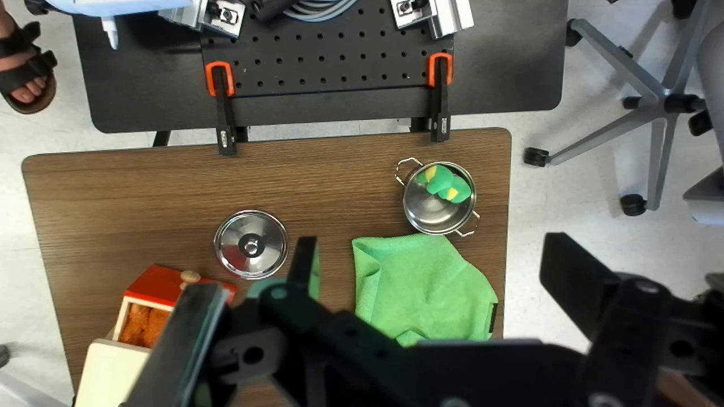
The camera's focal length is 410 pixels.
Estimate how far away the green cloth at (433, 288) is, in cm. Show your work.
True span ≈ 18.9 cm
Edge pixels: (356, 293), (489, 285)
Span in the image = √((489 - 356)² + (293 - 285)²) = 133 px
Depth = focal length · true span / span in the image = 410 · 18.9 / 133 = 58.3 cm
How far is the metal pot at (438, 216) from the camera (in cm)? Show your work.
True span ≈ 9.4 cm
Edge pixels: (402, 195), (475, 199)
Span in the image = √((475 - 402)² + (199 - 195)²) = 73 px
Depth = focal length · true span / span in the image = 410 · 9.4 / 73 = 52.8 cm
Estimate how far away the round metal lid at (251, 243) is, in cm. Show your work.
True span ≈ 9.3 cm
Edge pixels: (219, 226), (284, 261)
Span in the image = √((284 - 219)² + (261 - 226)²) = 74 px
Depth = focal length · true span / span in the image = 410 · 9.3 / 74 = 51.5 cm
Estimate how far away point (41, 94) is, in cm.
83.6
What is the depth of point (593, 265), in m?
0.130
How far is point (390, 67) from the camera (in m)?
0.498
